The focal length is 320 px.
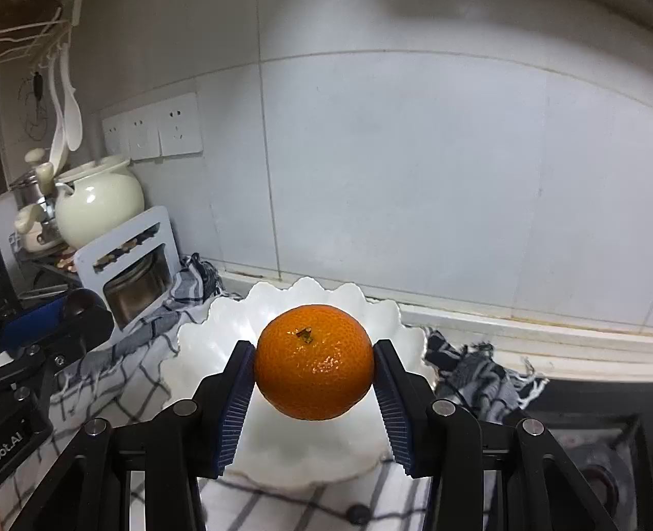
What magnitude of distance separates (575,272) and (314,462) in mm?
376

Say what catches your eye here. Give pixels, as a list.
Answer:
- gas hob [615,452]

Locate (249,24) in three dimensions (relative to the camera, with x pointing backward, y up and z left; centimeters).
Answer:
(-29.9, 29.7, 9.1)

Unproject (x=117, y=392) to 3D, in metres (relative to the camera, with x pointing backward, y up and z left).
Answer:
(-0.317, -0.164, 0.266)

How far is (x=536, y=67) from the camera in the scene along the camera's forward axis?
0.225m

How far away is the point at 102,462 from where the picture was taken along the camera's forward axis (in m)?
0.050

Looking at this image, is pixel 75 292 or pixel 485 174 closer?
pixel 75 292

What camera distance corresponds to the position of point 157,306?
17.78 inches

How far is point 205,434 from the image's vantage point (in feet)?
0.227

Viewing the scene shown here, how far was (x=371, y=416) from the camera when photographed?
11.92 inches

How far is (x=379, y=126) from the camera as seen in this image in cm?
32.2

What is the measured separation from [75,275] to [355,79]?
1.491 ft

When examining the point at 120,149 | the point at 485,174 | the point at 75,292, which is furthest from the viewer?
the point at 120,149

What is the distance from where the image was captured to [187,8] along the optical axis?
0.989 feet

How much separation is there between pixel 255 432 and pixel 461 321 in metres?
0.287

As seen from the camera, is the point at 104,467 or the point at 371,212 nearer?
the point at 104,467

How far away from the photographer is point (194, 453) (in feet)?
0.210

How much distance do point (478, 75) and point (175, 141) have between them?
41.7cm
